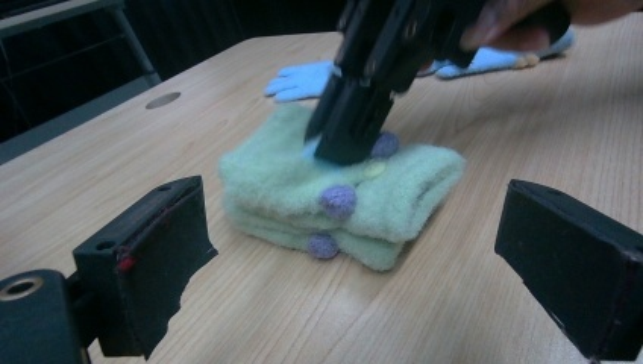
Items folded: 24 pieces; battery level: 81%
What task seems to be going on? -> A fuzzy knit item seems to be getting folded on a table using grippers.
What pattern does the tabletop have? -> Light wood grain
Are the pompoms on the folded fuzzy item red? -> No, the pompoms are purple.
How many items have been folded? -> 24 pieces have been folded.
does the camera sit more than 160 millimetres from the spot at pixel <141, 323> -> no
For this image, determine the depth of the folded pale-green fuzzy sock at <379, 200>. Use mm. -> 140 millimetres
